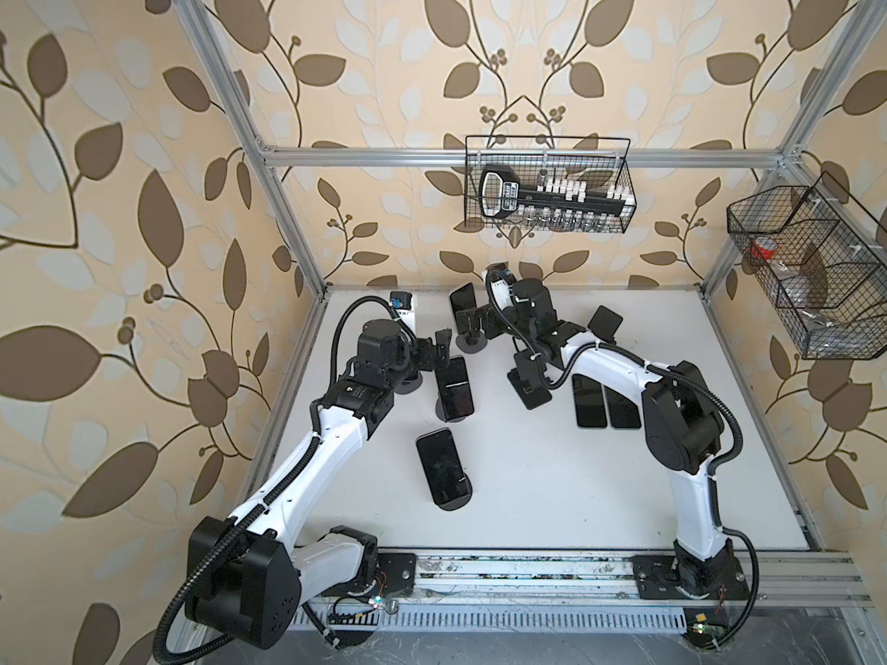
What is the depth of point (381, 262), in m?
1.199
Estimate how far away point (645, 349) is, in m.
1.091
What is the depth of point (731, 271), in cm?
117.6
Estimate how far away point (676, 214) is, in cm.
106.7
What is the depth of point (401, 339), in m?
0.627
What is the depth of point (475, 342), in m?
1.104
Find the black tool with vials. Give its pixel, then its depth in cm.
(556, 201), 85.6 cm
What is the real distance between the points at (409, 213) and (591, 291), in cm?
57.4
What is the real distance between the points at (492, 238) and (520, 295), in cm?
45.8
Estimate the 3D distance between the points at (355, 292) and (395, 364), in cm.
66.5
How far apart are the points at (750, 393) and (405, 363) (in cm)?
91.9
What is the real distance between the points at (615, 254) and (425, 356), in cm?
70.8
